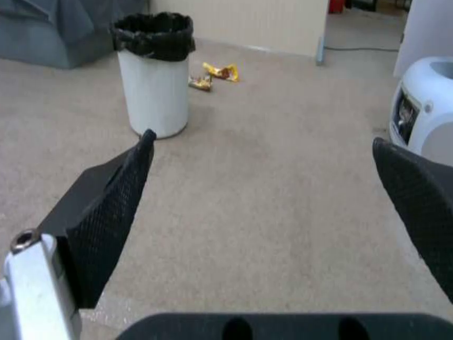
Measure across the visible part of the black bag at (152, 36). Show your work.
True size ≈ 21.9 cm
Edges: (113, 36), (192, 36)
Size in pixels = 192 - 113 = 79 px
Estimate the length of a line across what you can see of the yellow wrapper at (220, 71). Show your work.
True size ≈ 15.2 cm
Edges: (208, 71), (238, 73)
Size in pixels = sqrt((238 - 208)^2 + (73 - 71)^2) = 30 px
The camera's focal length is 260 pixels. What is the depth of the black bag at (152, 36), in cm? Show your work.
Depth = focal length * true size / size in pixels = 260 * 21.9 / 79 = 72.1 cm
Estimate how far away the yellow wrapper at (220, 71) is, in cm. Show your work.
Depth = focal length * true size / size in pixels = 260 * 15.2 / 30 = 131.7 cm
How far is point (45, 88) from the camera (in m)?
1.06
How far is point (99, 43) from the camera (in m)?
1.35
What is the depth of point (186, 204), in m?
0.63
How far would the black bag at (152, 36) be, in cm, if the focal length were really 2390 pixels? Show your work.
Depth = focal length * true size / size in pixels = 2390 * 21.9 / 79 = 662.5 cm
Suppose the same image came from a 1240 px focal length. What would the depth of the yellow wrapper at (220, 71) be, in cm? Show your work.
Depth = focal length * true size / size in pixels = 1240 * 15.2 / 30 = 628.3 cm
